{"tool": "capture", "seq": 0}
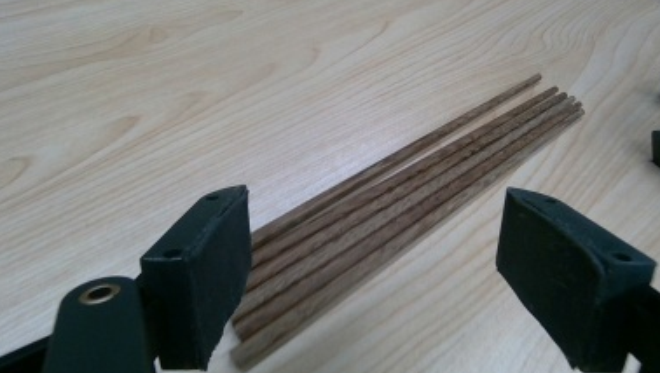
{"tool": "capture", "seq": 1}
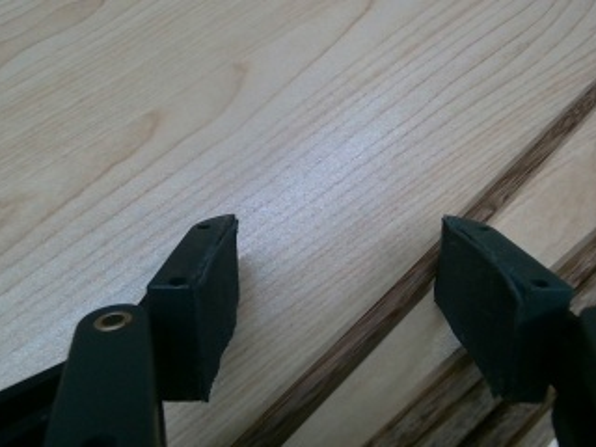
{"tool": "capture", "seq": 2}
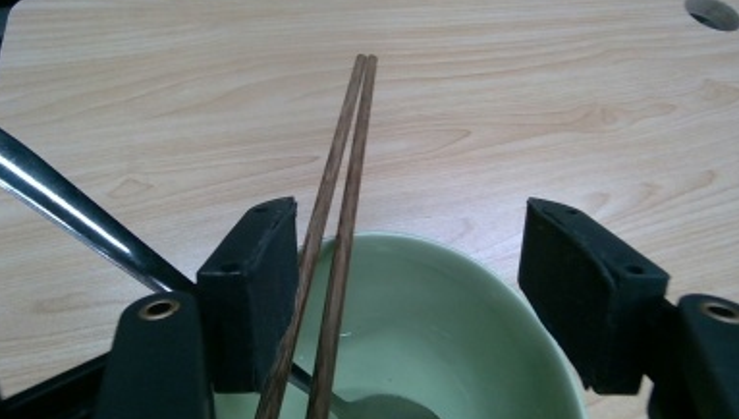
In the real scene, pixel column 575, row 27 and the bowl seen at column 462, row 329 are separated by 290 millimetres, point to point.
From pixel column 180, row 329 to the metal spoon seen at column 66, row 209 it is 61 millimetres.
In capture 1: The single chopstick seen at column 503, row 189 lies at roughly 121 millimetres from the camera.
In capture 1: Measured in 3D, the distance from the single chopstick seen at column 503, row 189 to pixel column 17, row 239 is 141 millimetres.
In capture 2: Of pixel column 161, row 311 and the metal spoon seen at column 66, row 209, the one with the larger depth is the metal spoon seen at column 66, row 209.
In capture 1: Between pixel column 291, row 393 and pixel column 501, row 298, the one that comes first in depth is pixel column 501, row 298.
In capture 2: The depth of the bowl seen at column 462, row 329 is 161 millimetres.
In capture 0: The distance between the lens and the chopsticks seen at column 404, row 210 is 180 millimetres.
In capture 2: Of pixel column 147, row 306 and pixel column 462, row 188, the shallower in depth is pixel column 147, row 306.
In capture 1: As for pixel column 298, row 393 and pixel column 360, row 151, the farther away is pixel column 360, row 151.
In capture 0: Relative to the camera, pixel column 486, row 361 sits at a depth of 149 millimetres.
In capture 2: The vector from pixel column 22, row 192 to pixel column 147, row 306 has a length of 55 millimetres.
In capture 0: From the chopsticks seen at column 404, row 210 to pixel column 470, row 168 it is 49 millimetres.
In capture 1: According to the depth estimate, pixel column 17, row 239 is 112 millimetres from the camera.
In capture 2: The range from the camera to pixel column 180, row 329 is 63 millimetres.
